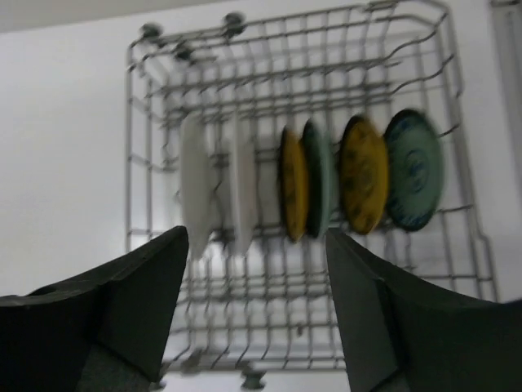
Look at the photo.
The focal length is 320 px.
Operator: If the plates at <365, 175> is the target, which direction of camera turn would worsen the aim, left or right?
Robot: left
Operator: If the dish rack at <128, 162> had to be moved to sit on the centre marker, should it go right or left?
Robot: right
